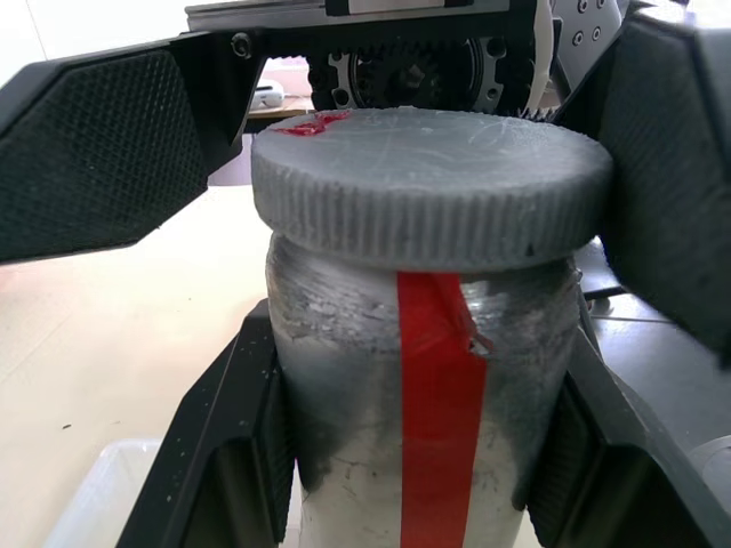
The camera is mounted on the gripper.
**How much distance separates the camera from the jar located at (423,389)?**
It's about 5.7 cm away.

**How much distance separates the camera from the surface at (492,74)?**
It's about 10.8 cm away.

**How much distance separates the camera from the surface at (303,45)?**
It's about 10.2 cm away.

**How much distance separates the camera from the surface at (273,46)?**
It's about 10.2 cm away.

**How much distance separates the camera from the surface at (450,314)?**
It's about 5.4 cm away.

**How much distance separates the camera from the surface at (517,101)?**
It's about 11.2 cm away.

